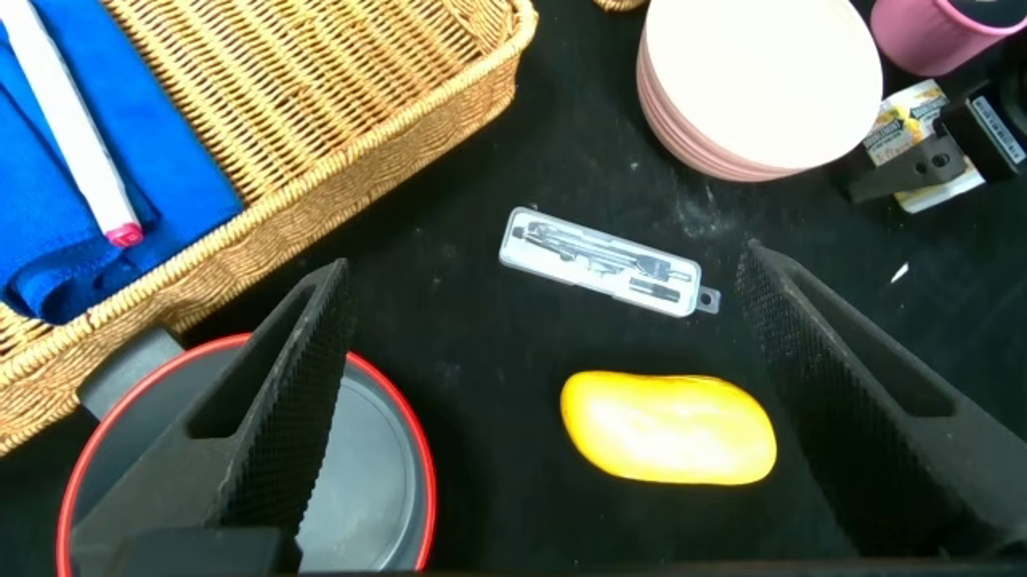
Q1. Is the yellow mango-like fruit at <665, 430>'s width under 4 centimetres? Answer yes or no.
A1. no

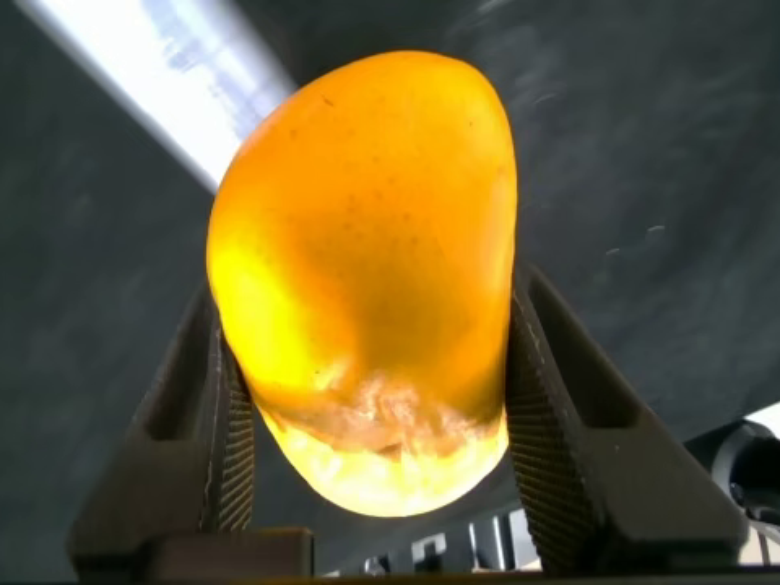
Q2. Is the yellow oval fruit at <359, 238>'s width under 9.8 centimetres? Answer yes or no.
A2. yes

